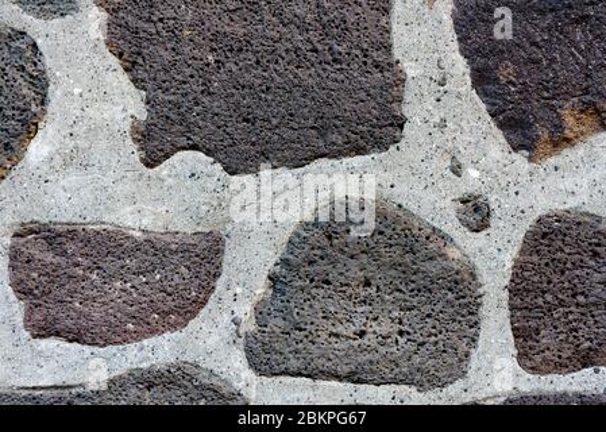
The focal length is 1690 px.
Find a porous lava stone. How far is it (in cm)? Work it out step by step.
Position in the image: (367, 305)
Edge pixels: (254, 316), (478, 297)
Span in the image = sqrt((478 - 254)^2 + (316 - 297)^2) = 225 px
Real span ≈ 25.2 cm
Distance = focal length * real span / span in the image = 1690 * 25.2 / 225 = 189.3 cm
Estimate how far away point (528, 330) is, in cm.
189.9
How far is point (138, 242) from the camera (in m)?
1.869
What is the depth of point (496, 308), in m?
1.894
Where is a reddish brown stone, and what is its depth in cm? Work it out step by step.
Position in the image: (112, 282)
Edge pixels: (12, 282), (217, 277)
Span in the image = sqrt((217 - 12)^2 + (282 - 277)^2) = 205 px
Real span ≈ 22.9 cm
Distance = focal length * real span / span in the image = 1690 * 22.9 / 205 = 188.8 cm
